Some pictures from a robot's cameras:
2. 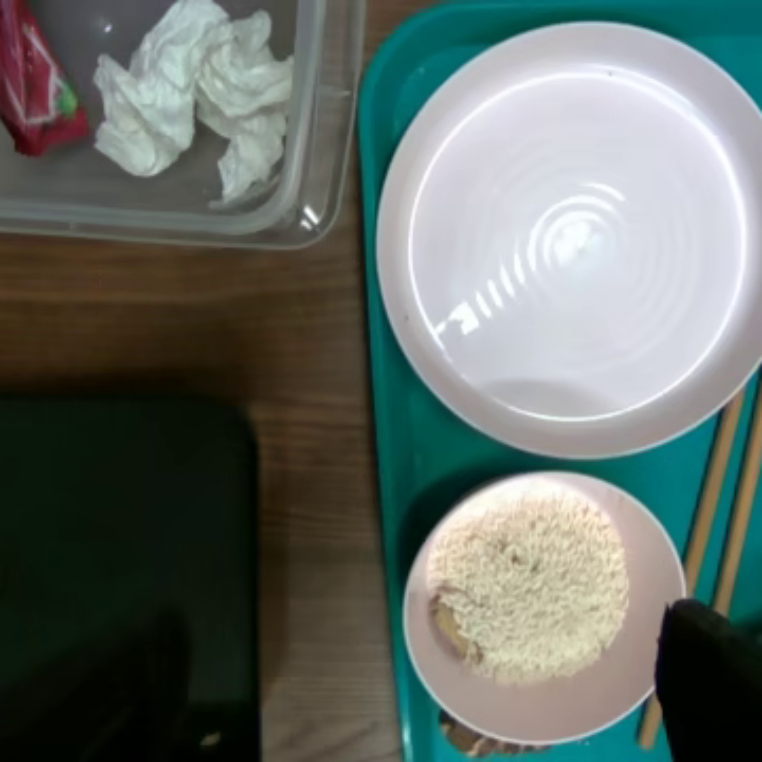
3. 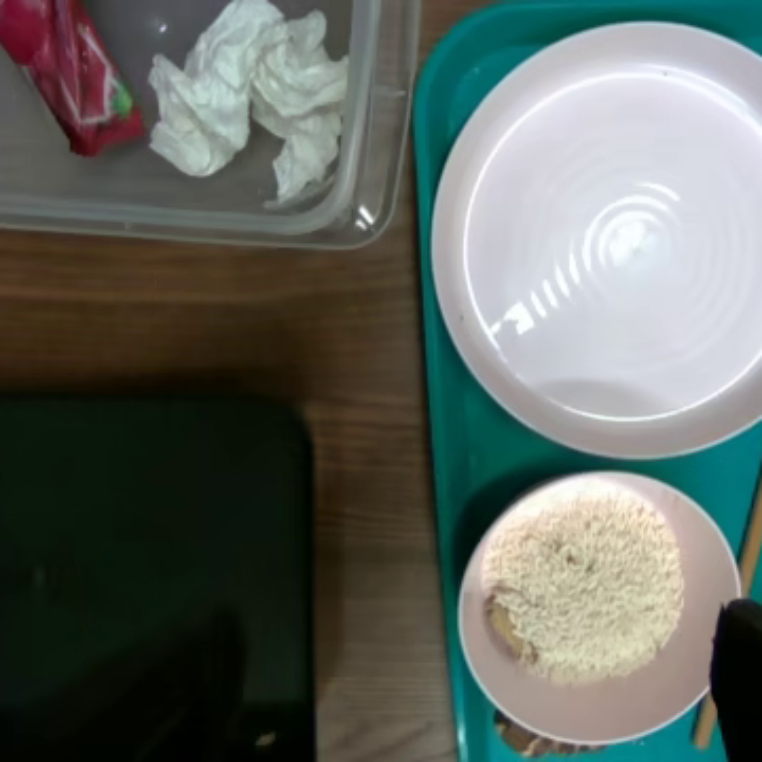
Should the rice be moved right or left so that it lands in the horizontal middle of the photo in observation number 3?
left
